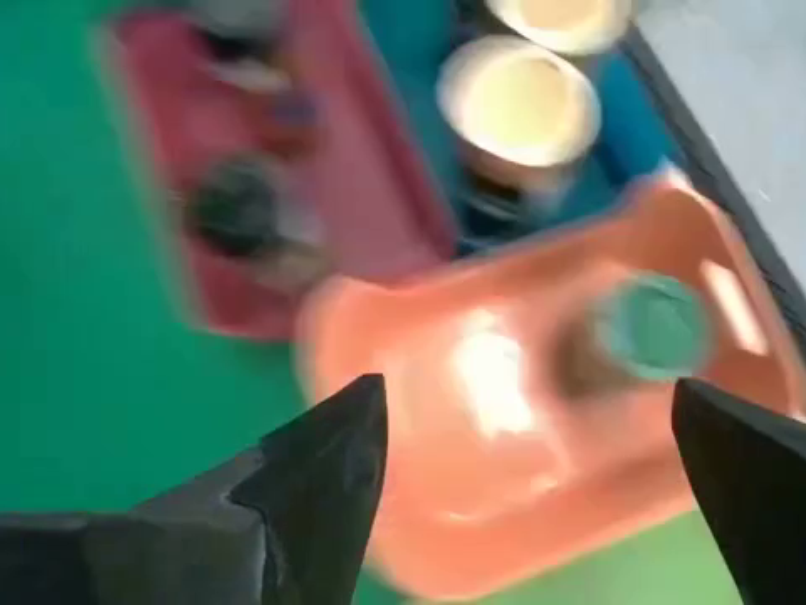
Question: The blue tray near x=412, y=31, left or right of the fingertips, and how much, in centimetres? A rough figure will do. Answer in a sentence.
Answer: The horizontal offset in the image from the tool tip to the blue tray near x=412, y=31 is 6 centimetres to the left.

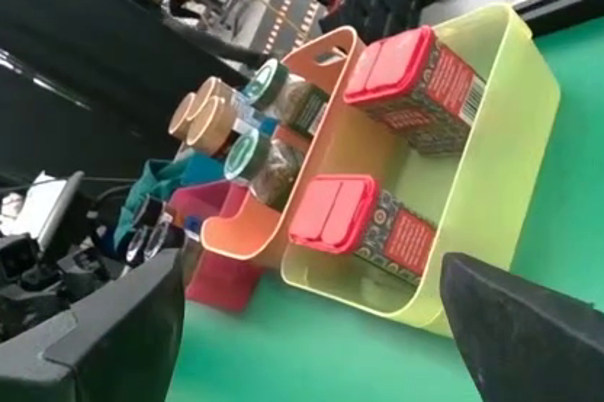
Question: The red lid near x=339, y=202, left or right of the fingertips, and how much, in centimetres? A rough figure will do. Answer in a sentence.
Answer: The horizontal offset in the image from the tool tip to the red lid near x=339, y=202 is 3 centimetres to the right.

